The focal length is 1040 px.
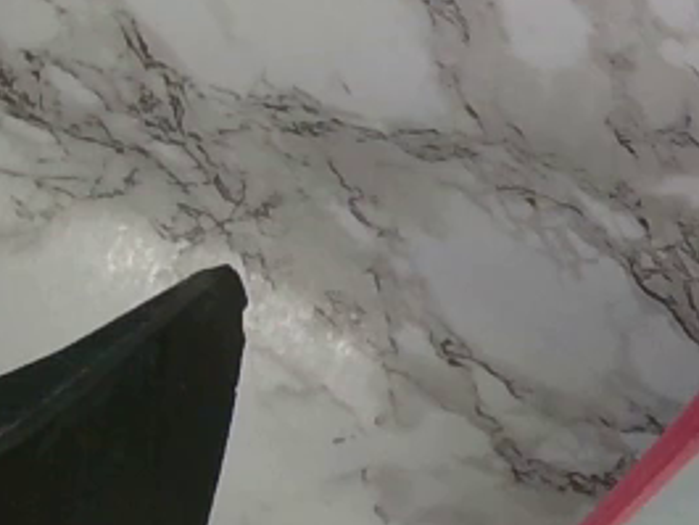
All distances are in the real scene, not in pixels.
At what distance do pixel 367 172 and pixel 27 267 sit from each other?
0.10 metres

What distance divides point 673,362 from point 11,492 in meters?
0.28

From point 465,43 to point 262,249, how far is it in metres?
0.10

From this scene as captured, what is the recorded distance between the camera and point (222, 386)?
0.483ft

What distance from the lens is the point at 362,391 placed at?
1.090 ft

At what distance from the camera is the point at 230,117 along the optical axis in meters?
0.34

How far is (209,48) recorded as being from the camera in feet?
1.12

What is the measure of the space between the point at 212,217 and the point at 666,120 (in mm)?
157

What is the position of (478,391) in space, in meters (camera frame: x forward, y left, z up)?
(0.335, -0.042, -0.041)

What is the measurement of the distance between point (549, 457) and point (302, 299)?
0.09 m

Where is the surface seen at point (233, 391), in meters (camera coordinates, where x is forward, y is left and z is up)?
(0.152, 0.016, -0.018)

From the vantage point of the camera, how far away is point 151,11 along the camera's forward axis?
0.34 m

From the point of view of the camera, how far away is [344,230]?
0.34 meters

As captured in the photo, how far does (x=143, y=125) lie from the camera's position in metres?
0.34

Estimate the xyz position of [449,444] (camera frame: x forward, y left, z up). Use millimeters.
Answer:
(332, -32, -57)

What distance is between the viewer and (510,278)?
0.34 metres

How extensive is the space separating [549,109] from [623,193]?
0.04m

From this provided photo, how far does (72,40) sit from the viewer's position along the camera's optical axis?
0.34m
